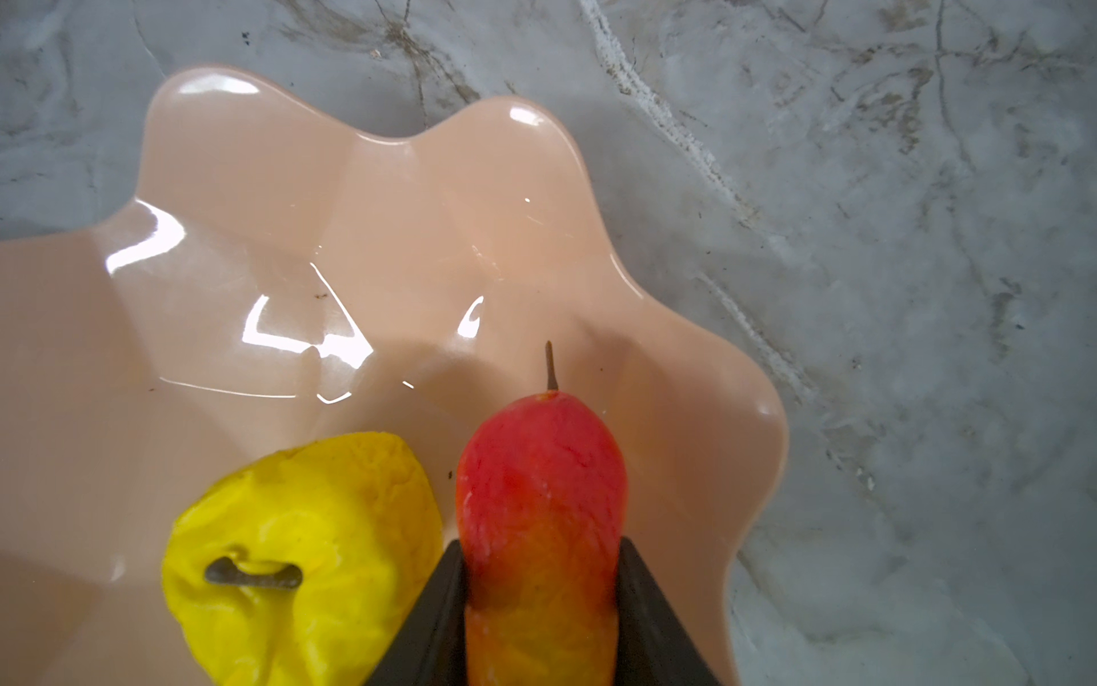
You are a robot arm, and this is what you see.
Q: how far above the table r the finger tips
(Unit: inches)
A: approx. 2.6 inches
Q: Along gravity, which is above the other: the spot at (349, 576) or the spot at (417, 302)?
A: the spot at (349, 576)
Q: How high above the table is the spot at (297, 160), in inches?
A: approx. 2.1 inches
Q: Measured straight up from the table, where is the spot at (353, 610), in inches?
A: approx. 2.4 inches
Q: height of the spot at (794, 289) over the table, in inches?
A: approx. 0.0 inches
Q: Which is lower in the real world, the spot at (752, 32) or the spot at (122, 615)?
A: the spot at (752, 32)
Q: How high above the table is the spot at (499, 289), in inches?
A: approx. 1.0 inches
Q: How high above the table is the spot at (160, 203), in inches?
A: approx. 2.1 inches
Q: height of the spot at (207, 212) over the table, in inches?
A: approx. 1.9 inches
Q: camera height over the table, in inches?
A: approx. 6.5 inches
